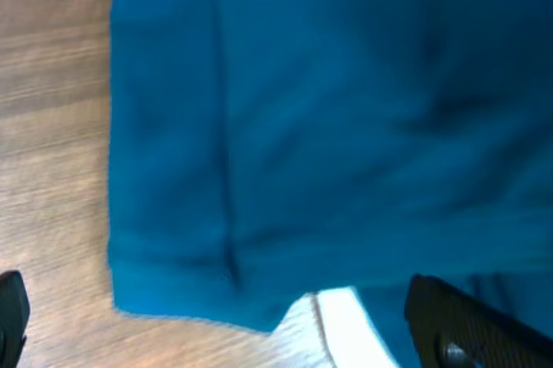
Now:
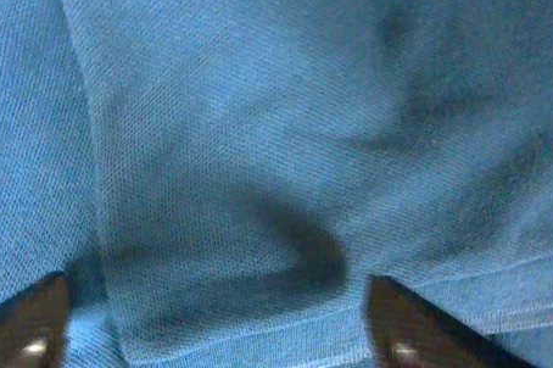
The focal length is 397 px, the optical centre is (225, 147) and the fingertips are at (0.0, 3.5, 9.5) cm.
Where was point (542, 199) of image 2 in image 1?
[536, 172]
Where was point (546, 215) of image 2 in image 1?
[537, 184]
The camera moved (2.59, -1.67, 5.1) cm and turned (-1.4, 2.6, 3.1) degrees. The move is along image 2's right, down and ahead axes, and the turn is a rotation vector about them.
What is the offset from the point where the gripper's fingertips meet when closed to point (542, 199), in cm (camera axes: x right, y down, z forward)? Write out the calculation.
Same point in image 1: (536, 172)
Lens distortion: small
Corrected for the turn = (536, 172) rotated by (1.4, -2.6, -3.1) degrees = (508, 146)
Shift in y = 146 - 199 = -53 px
Pixels from centre = 146 - 147 = -1 px
Depth = (focal length * move down - pixels from centre * move ahead) / shift = (397 * (-1.67) - (-1) * 5.1) / (-53) = (-662.99 - (-5.1)) / (-53) = -657.89 / (-53) = 12.4 cm
Right of the camera ~ 10.1 cm
Down from the camera ~ 1.6 cm
Offset = (right, down, depth) - fingertips = (10.1, 1.6, 12.4) - (0.0, 3.5, 9.5) = (10.1, -1.9, 2.9) cm
Would closing now pinch that exact spot? no
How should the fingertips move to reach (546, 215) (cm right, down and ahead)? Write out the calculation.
Same point in image 1: (537, 184)
Lens distortion: small
Corrected for the turn = (537, 184) rotated by (1.4, -2.6, -3.1) degrees = (510, 157)
Shift in y = 157 - 215 = -58 px
Pixels from centre = 157 - 147 = 10 px
Depth = (focal length * move down - pixels from centre * move ahead) / shift = (397 * (-1.67) - 10 * 5.1) / (-58) = (-662.99 - 51) / (-58) = -713.99 / (-58) = 12.3 cm
Right of the camera ~ 10.1 cm
Down from the camera ~ 2.1 cm
Offset = (right, down, depth) - fingertips = (10.1, 2.1, 12.3) - (0.0, 3.5, 9.5) = (10.1, -1.4, 2.8) cm
Would closing now pinch that exact spot? no
